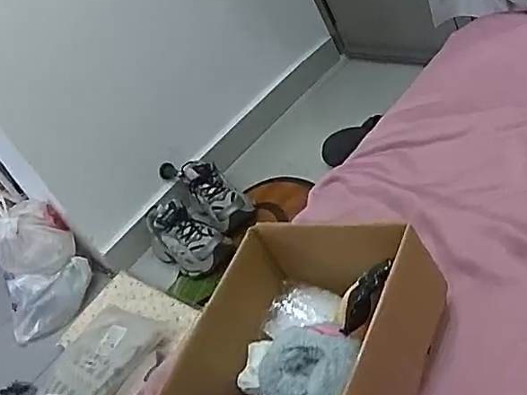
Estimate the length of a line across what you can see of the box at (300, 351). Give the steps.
Actual size ≈ 18.0 cm
Edge pixels: (199, 320), (418, 388)
Size in pixels = √((418 − 199)² + (388 − 320)²) = 229 px
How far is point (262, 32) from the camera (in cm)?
176.7
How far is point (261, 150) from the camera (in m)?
1.776
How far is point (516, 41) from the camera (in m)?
0.752
